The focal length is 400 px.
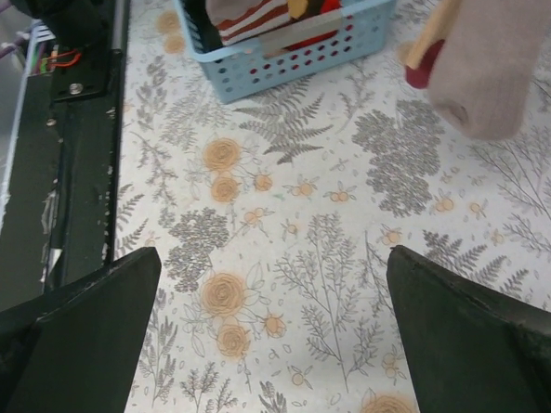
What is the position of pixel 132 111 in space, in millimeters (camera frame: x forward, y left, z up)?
(464, 166, 110)

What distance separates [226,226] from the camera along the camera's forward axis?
1.293 feet

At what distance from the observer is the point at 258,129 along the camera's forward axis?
43.2 centimetres

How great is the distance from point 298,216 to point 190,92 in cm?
20.1

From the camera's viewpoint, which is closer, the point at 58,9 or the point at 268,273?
the point at 268,273

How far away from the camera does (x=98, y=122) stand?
0.463 meters

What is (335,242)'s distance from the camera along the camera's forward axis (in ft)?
1.227

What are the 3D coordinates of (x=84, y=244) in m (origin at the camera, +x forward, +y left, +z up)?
(0.406, 0.194, -0.039)

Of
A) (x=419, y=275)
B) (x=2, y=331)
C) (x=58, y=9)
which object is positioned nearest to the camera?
(x=2, y=331)

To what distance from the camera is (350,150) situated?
40.8 centimetres

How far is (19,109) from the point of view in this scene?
1.591 ft

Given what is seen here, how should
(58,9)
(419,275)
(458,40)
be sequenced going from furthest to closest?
(58,9)
(458,40)
(419,275)

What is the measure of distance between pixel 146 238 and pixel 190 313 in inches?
3.55

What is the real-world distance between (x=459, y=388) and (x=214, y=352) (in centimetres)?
28.8

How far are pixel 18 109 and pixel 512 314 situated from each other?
0.561 meters

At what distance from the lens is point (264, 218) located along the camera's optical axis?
392 mm

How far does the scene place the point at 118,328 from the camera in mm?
113

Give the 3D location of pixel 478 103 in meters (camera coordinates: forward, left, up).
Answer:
(0.259, -0.132, 0.067)

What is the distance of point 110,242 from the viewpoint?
40.4cm

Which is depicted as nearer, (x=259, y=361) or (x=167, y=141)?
(x=259, y=361)

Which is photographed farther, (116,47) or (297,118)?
(116,47)

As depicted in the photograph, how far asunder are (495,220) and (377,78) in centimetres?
19.1

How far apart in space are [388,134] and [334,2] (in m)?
0.143
